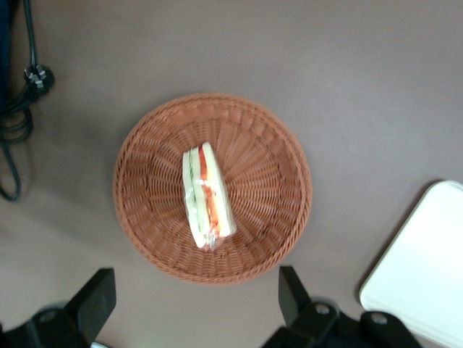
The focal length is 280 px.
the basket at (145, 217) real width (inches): 11.8
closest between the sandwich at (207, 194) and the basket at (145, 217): sandwich
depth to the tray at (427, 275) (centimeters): 49.5
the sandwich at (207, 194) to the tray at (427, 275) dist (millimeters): 423
